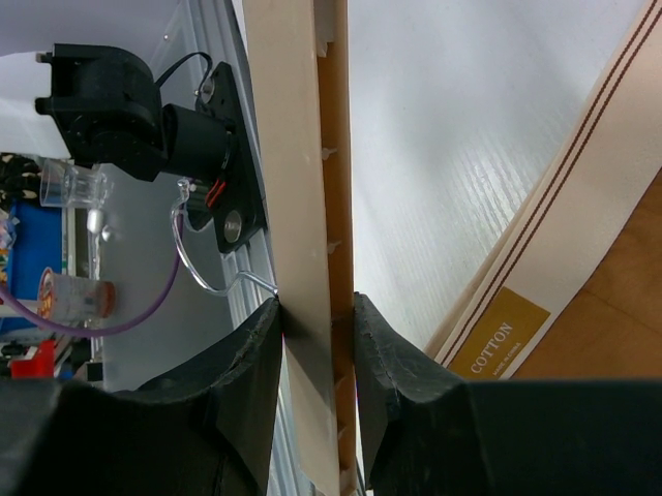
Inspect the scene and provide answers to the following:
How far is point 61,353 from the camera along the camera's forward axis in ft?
2.444

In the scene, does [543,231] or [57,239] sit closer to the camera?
[543,231]

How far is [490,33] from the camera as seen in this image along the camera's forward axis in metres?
0.213

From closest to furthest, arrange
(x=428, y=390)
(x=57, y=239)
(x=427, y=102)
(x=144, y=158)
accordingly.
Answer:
(x=428, y=390)
(x=427, y=102)
(x=144, y=158)
(x=57, y=239)

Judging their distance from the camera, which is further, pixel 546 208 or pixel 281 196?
pixel 546 208

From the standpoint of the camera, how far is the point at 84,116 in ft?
0.943

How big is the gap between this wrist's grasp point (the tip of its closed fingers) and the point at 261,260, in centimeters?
21.0

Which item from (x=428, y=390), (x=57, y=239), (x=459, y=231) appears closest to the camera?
(x=428, y=390)

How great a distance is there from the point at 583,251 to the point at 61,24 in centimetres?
68.1

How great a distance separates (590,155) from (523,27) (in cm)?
7.8

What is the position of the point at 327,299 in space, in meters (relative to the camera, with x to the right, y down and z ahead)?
(-0.002, 0.015, 0.125)

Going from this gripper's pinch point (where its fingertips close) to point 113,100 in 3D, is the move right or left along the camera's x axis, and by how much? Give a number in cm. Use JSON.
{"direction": "left", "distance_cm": 15.2}

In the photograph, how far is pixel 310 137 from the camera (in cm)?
10.7

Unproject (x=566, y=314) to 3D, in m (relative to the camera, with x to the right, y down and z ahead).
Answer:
(0.099, 0.027, 0.172)

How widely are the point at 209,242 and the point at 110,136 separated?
146mm

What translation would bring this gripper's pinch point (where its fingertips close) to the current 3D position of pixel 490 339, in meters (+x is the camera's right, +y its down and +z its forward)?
(0.078, 0.021, 0.038)

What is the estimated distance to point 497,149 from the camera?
0.674 feet

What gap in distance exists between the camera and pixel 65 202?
686 millimetres

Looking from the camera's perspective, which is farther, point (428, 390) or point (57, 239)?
point (57, 239)

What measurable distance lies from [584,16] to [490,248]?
0.366 ft

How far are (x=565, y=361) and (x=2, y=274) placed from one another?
5.974 feet

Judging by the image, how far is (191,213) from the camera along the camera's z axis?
0.449m

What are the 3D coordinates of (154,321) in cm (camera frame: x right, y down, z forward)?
(-22.9, 9.1, 52.3)

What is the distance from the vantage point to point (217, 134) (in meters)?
0.369

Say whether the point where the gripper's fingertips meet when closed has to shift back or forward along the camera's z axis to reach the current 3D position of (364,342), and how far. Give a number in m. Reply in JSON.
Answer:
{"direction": "back", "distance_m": 0.052}

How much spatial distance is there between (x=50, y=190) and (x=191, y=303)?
416 mm

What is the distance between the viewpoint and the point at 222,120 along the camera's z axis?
1.262ft
